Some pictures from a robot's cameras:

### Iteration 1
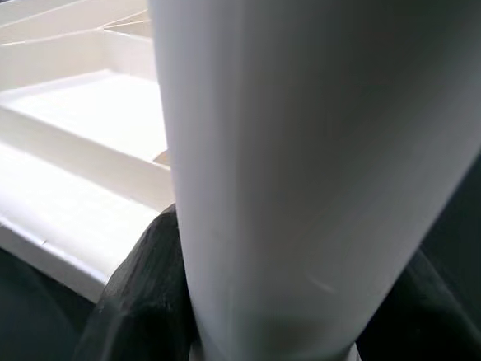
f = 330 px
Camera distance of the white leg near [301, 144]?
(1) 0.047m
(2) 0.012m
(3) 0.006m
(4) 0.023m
(1)
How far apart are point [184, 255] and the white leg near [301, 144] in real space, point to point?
0.030m

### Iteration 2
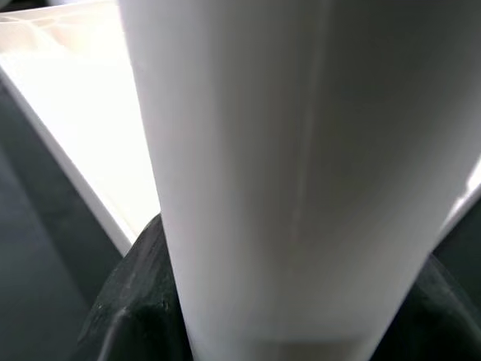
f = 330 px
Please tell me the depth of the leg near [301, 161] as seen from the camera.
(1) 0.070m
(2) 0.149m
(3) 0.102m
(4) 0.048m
(4)
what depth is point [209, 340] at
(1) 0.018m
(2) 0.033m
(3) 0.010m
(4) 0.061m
(4)
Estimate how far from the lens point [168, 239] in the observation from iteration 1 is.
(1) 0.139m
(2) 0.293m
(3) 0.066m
(3)
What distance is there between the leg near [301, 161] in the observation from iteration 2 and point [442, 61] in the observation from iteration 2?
0.021m
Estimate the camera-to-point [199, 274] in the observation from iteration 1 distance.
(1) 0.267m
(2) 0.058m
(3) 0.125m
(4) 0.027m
(2)
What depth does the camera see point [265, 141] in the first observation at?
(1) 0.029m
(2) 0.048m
(2)
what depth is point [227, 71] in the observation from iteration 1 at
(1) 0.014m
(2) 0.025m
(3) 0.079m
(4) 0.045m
(4)
